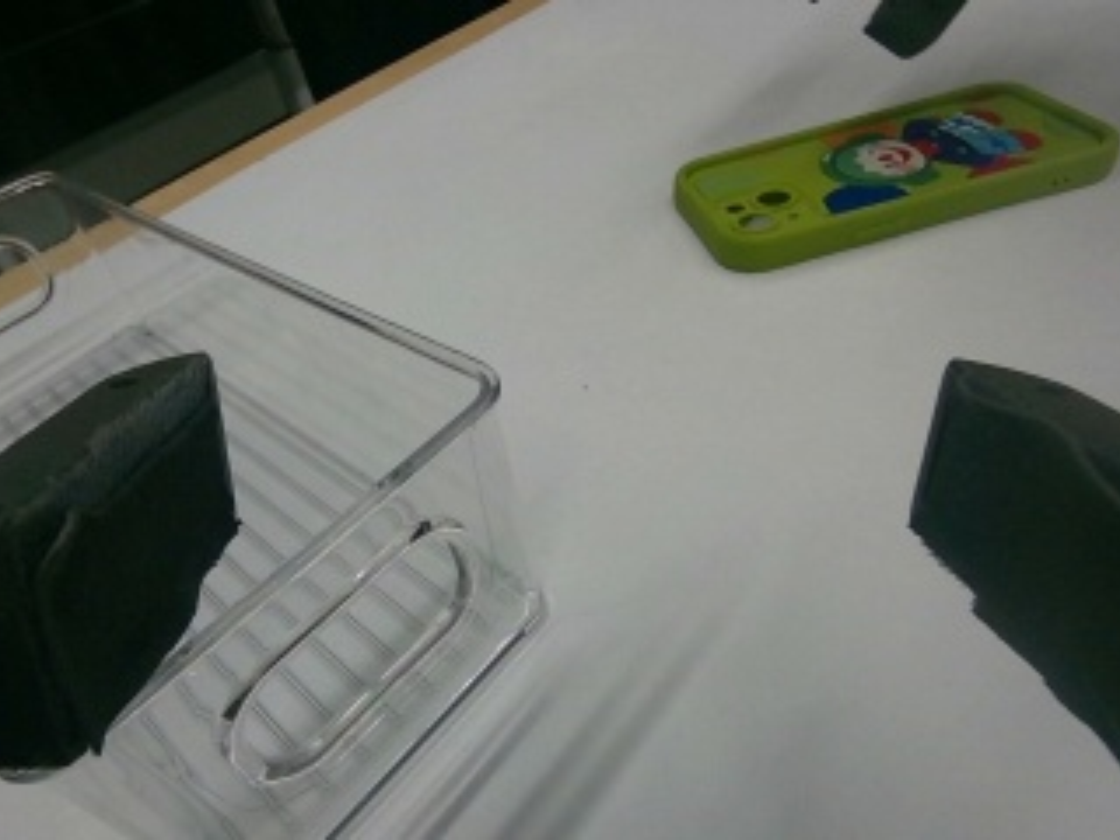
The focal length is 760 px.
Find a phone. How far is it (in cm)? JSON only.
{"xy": [820, 190], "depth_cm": 29.1}
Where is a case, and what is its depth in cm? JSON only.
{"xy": [36, 271], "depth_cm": 30.4}
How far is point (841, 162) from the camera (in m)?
0.304
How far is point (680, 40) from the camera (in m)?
0.477
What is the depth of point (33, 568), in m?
0.061
